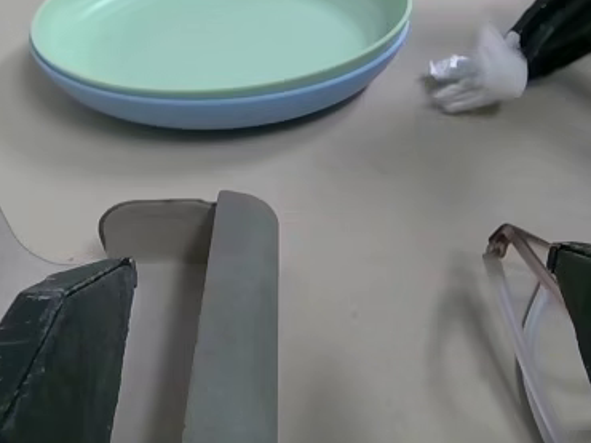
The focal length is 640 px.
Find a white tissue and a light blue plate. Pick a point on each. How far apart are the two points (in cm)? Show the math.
White tissue: pixel (484, 79), depth ≈ 28.2 cm
Light blue plate: pixel (286, 104), depth ≈ 26.3 cm
Difference in the image plane ≈ 8.9 cm
Depth difference = 28.2 - 26.3 = 1.9 cm
Distance = √(difference in the image plane² + depth difference²) = √(8.9² + 1.9²) = 9.1 cm
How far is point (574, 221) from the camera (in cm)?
23.2
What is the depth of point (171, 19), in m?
0.363
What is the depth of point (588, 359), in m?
0.092
